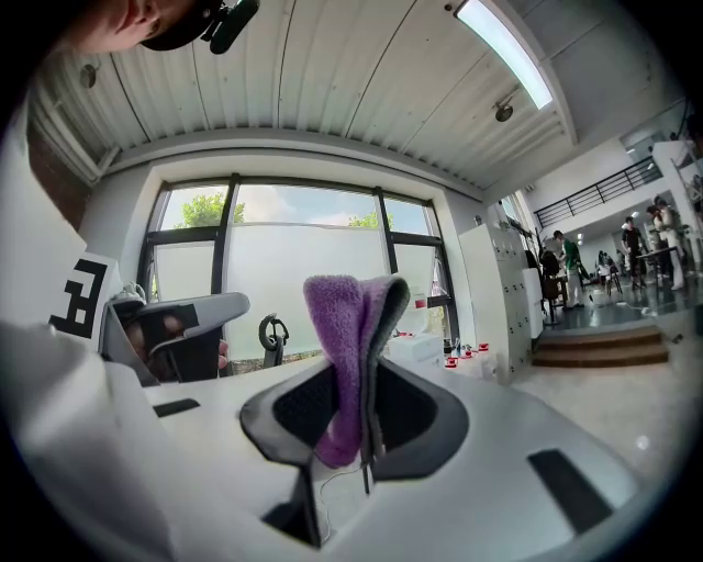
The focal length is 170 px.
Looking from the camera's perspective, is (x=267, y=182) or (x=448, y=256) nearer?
(x=267, y=182)

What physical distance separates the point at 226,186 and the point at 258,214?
54.6 centimetres

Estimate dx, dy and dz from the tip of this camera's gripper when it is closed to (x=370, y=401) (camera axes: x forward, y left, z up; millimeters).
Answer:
(-15, -18, -27)

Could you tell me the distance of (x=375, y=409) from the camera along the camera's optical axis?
0.09 metres

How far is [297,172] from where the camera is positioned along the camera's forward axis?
62.63 inches

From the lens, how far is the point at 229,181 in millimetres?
1389

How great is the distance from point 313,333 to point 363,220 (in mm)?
1348

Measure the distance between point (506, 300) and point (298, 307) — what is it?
7.016ft

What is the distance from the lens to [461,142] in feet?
4.80

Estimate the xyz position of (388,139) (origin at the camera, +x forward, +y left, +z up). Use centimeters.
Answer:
(153.8, -39.5, 154.8)

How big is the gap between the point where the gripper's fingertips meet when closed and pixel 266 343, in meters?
0.70

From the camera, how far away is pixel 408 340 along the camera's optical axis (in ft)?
3.47

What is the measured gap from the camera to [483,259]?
5.166 feet

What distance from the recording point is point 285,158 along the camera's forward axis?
1368 millimetres

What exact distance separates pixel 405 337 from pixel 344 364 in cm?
112.6

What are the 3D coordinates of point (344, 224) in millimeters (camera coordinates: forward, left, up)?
(1782, 99, 579)

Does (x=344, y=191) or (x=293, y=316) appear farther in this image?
(x=344, y=191)

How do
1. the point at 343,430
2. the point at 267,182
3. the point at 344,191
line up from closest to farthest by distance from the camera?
the point at 343,430 → the point at 267,182 → the point at 344,191

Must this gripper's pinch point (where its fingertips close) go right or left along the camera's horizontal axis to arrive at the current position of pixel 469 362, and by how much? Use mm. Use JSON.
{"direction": "right", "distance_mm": 1121}

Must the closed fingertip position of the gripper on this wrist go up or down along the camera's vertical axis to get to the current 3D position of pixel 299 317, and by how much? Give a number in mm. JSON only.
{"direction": "down", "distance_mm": 321}

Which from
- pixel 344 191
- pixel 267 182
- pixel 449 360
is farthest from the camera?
pixel 344 191

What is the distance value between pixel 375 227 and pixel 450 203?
122.1 cm

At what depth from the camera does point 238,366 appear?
3.903 feet

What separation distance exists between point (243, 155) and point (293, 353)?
1.94 metres

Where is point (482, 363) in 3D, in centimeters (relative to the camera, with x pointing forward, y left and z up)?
(132.6, -132.7, -89.7)

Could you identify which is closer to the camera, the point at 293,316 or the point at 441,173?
the point at 293,316

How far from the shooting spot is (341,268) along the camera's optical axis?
1662 mm
